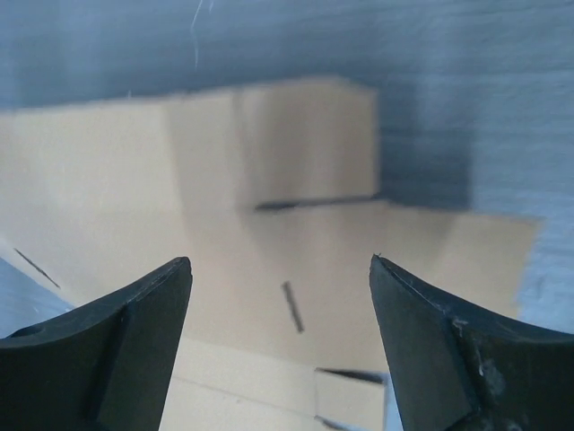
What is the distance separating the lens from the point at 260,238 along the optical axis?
0.30m

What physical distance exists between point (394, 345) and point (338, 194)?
0.518ft

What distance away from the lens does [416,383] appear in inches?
3.89

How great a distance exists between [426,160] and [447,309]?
169 millimetres

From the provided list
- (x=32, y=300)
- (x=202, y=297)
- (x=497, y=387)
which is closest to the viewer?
(x=497, y=387)

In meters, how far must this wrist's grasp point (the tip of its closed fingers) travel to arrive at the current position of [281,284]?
0.16

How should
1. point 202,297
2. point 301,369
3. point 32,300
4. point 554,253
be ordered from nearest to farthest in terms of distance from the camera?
point 554,253 → point 301,369 → point 202,297 → point 32,300

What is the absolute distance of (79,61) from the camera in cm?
33.5

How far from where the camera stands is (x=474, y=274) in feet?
0.78

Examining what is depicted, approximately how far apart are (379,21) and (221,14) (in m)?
0.12

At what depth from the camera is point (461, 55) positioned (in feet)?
0.70

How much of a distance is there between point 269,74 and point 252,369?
0.866 feet

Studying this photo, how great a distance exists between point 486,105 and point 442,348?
188 millimetres

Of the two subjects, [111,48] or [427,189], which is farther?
[111,48]

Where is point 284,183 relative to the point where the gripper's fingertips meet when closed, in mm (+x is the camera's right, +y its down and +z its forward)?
(4, -46, 130)

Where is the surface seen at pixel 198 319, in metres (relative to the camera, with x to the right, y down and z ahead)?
(-0.083, 0.099, 0.349)

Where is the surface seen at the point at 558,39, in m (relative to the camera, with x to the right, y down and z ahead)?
(0.153, -0.100, 0.194)

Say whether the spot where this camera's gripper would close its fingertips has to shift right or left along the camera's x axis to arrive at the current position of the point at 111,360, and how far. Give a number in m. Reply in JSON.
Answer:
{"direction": "left", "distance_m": 0.038}

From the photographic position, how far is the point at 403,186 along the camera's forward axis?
24.4cm

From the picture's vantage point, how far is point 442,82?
8.69 inches

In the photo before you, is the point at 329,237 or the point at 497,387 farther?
the point at 329,237

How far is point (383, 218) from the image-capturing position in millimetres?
255

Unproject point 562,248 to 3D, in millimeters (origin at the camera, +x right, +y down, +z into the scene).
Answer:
(173, 18, 215)

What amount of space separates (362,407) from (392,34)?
0.29 metres

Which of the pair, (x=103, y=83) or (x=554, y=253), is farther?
(x=103, y=83)

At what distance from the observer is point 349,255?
27.2cm

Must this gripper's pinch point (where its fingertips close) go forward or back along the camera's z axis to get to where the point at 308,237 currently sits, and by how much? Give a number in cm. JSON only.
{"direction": "forward", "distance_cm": 13.3}
